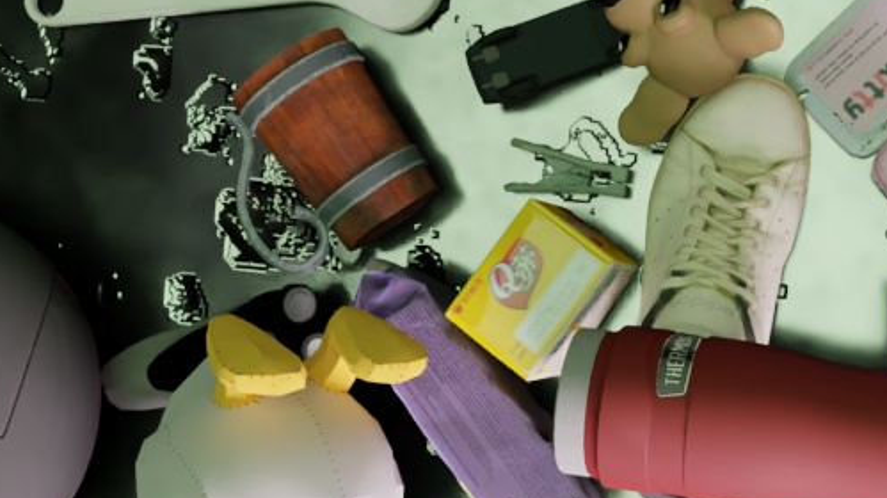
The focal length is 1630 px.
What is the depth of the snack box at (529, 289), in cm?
93.1
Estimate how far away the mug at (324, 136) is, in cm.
96.4
